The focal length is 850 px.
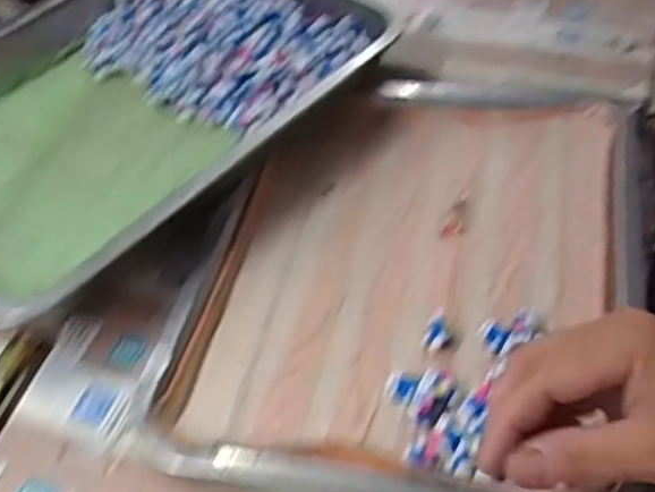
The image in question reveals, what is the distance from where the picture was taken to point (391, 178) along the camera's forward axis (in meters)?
0.567

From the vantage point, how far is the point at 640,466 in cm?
32.4

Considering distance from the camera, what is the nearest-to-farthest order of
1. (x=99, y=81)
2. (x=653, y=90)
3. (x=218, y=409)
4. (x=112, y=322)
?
(x=218, y=409), (x=112, y=322), (x=653, y=90), (x=99, y=81)

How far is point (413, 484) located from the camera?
411mm

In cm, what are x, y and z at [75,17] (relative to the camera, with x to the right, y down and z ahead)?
(-20.0, -18.2, 67.6)

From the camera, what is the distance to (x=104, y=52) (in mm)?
660

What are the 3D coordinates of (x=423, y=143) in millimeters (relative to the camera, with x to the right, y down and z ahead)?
(66, -71, 580)

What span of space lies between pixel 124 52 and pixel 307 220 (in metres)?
0.215

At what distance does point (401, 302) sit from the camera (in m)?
0.513

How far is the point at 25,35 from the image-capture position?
653mm

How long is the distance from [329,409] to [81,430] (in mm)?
134

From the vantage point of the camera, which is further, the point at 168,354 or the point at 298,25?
the point at 298,25

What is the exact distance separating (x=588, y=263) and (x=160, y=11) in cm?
37.7

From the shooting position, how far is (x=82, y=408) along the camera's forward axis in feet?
1.579

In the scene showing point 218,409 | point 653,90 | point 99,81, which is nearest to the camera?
point 218,409

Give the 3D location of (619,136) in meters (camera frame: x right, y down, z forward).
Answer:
(0.194, -0.073, 0.555)

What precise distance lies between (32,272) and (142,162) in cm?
10.6

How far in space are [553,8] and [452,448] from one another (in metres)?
0.366

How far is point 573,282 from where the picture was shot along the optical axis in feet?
1.620

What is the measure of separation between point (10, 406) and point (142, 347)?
7.7 centimetres

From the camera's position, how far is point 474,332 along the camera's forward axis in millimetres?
488

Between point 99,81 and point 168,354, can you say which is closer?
point 168,354

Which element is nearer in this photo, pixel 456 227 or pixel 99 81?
pixel 456 227
